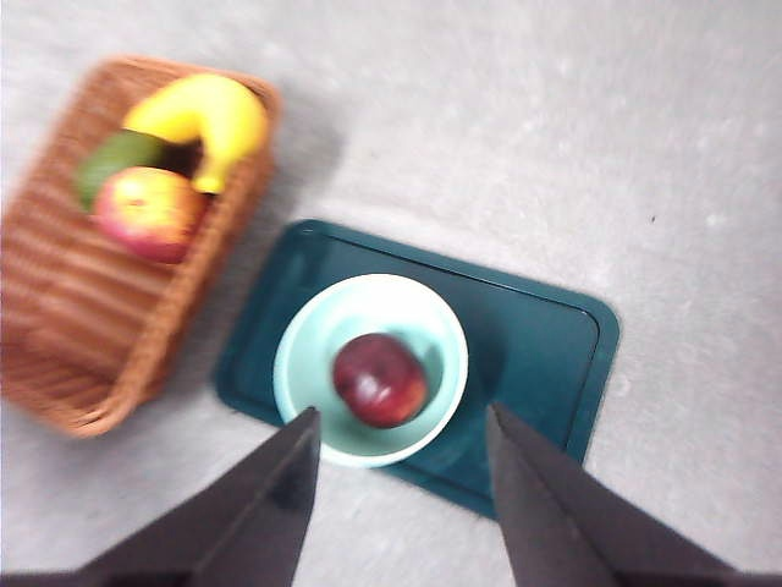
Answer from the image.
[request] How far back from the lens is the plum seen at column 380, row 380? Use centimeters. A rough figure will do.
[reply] It's about 33cm away.
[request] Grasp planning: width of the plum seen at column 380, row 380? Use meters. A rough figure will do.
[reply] roughly 0.05m
